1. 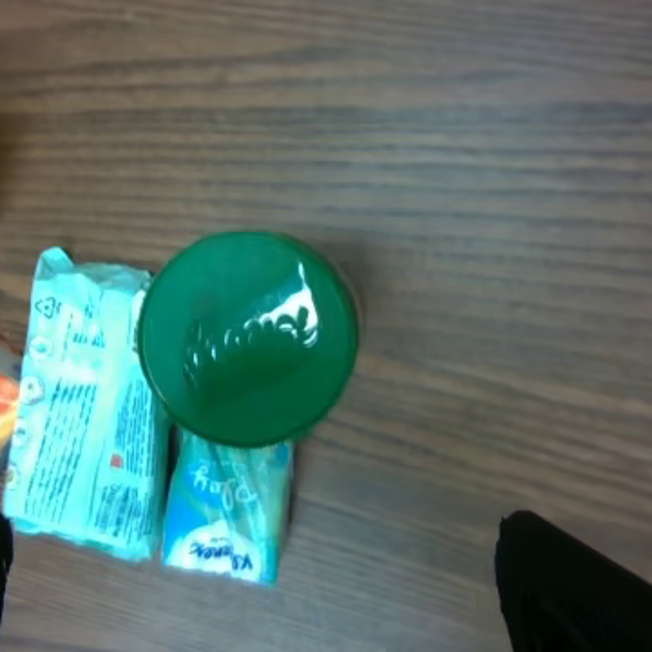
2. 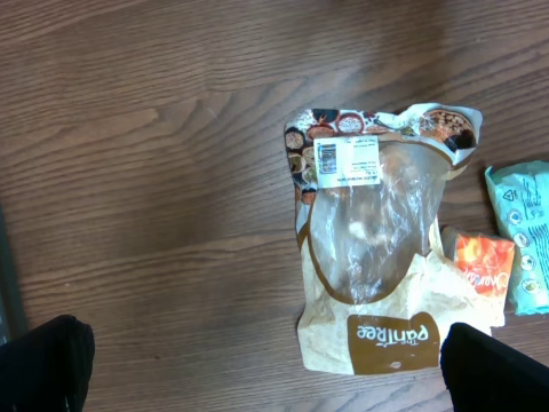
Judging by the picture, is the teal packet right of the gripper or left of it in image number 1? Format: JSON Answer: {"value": "left"}
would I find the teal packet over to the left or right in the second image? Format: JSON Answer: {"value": "right"}
